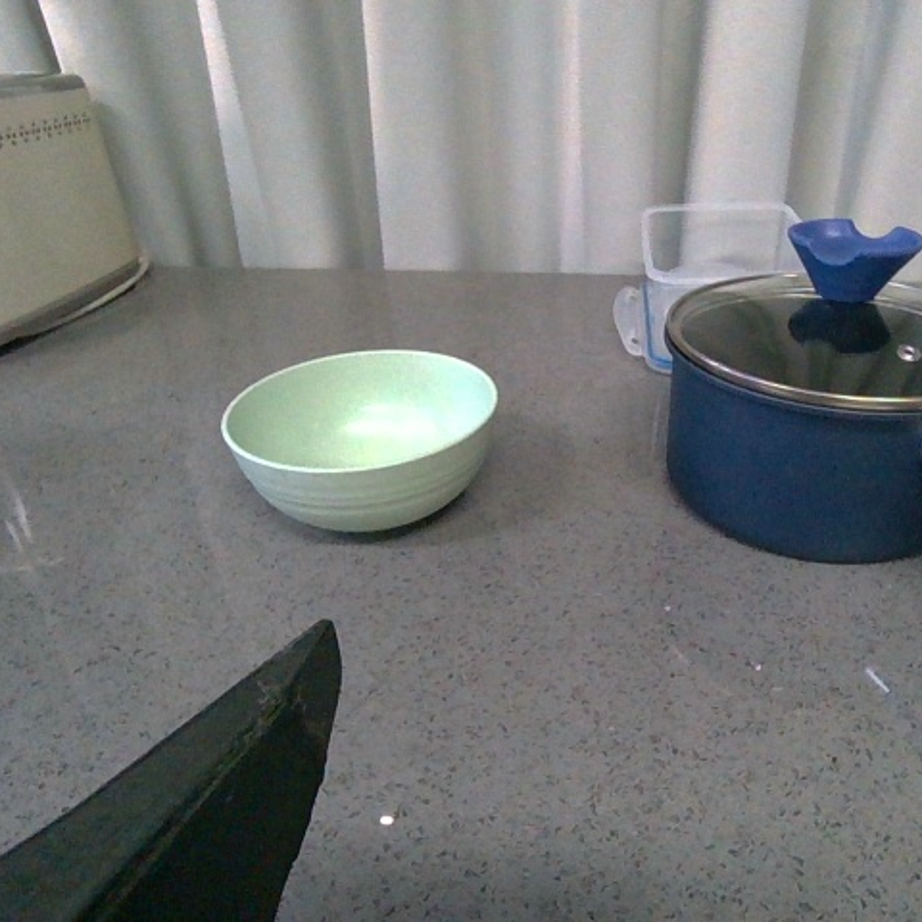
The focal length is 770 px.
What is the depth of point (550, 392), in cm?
53.0
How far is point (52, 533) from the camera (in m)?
0.387
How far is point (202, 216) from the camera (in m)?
0.788
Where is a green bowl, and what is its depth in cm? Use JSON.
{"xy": [356, 440], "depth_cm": 43.8}
